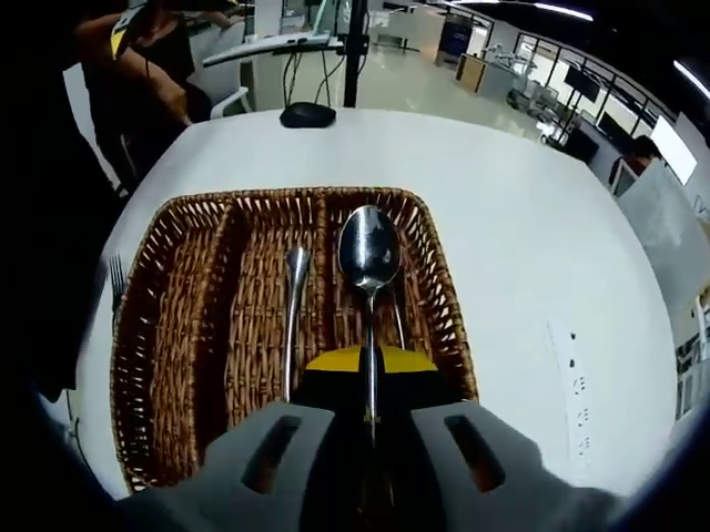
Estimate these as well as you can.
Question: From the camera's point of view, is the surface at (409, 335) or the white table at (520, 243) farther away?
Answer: The white table at (520, 243)

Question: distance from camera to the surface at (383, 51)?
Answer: 4494 mm

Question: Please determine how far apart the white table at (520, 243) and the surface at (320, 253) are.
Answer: 236 mm

